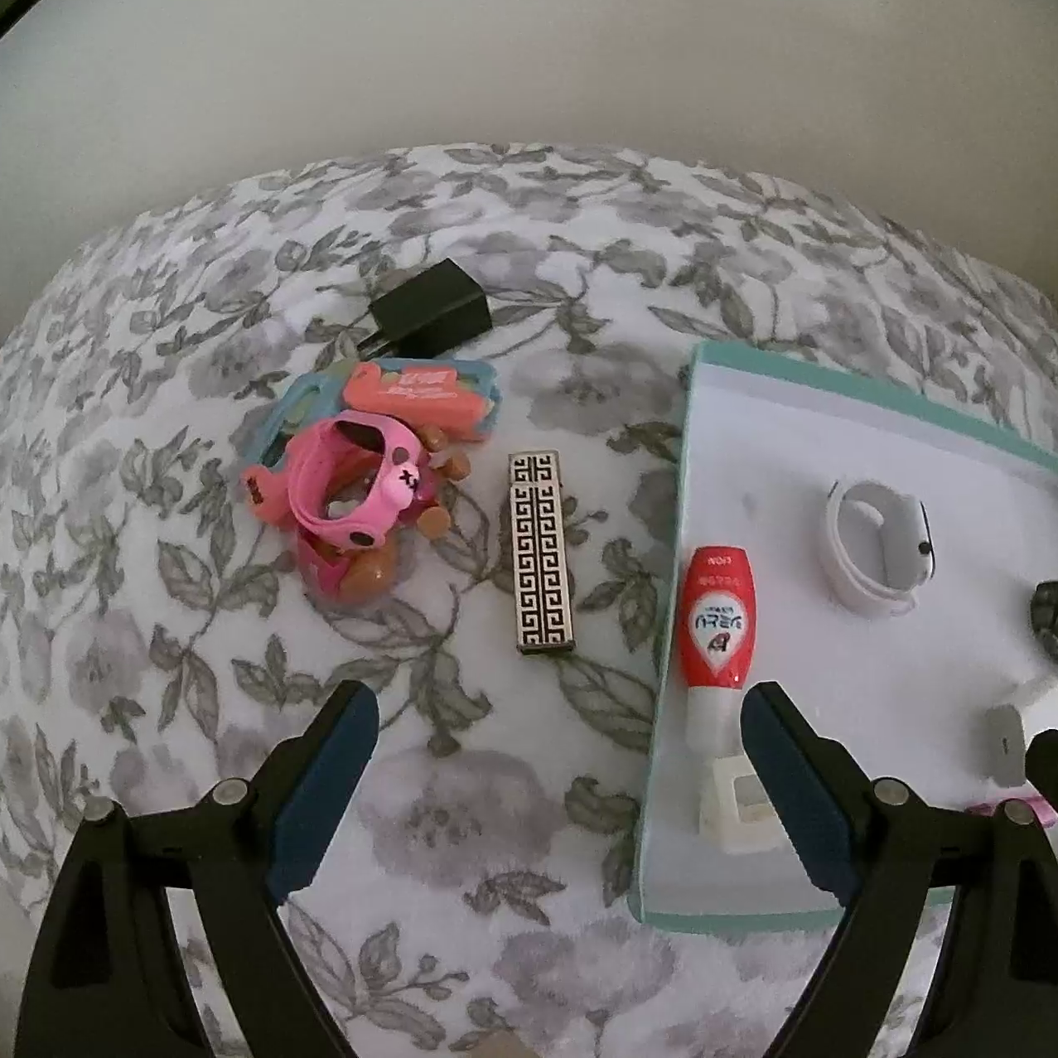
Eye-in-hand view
Which way should I push the black adapter to get it farther from the red tube: left or right, from the camera's view?
left
Does the left side of the frame lie nearer to the red tube than the right side does?
no
